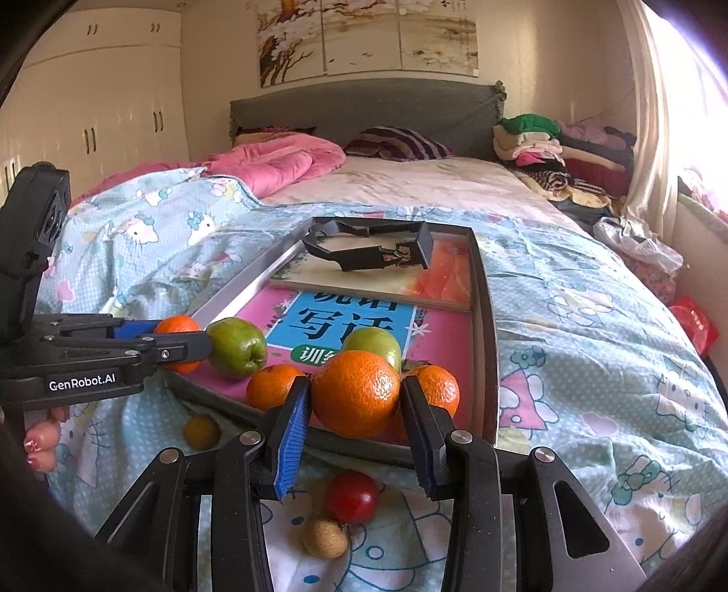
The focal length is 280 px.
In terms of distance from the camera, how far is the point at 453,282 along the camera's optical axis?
26.5 centimetres

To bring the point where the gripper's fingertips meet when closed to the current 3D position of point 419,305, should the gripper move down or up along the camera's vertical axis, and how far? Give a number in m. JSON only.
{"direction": "up", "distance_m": 0.043}

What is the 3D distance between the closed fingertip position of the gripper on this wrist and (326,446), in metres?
0.038

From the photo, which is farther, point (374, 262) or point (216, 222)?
point (216, 222)

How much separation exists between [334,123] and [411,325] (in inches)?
82.37

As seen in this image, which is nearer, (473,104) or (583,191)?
(583,191)

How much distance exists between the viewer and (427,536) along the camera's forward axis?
0.104 metres

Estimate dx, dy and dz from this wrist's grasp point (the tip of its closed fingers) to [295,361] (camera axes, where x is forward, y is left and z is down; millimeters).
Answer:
(72, 48, 0)

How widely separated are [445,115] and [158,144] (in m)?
2.539

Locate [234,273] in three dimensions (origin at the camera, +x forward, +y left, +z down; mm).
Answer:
(305, 147, -45)

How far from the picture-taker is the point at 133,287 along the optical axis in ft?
1.025

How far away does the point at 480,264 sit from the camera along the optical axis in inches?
10.07

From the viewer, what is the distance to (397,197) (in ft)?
2.025

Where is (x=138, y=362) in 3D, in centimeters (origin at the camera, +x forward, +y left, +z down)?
(9.6, 10.0, 2.3)

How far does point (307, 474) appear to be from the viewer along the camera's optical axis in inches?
5.33

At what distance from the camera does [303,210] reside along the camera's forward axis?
1.705 feet

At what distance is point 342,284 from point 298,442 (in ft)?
0.639

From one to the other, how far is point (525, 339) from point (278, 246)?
0.280 metres

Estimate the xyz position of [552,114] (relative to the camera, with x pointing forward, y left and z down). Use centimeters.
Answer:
(142.6, -156.4, -160.3)

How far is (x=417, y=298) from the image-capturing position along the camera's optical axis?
24.8 cm

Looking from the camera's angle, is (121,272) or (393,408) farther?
(121,272)

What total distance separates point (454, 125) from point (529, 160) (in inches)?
26.20

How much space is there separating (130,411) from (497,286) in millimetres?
355

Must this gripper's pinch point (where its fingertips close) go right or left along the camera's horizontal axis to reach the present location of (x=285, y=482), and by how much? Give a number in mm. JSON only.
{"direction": "left", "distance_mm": 23}

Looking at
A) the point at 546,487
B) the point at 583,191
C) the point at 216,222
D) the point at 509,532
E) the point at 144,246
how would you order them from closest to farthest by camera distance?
the point at 546,487, the point at 509,532, the point at 144,246, the point at 216,222, the point at 583,191

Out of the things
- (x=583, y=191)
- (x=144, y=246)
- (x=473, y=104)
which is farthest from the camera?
(x=473, y=104)

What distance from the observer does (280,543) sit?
0.341 feet
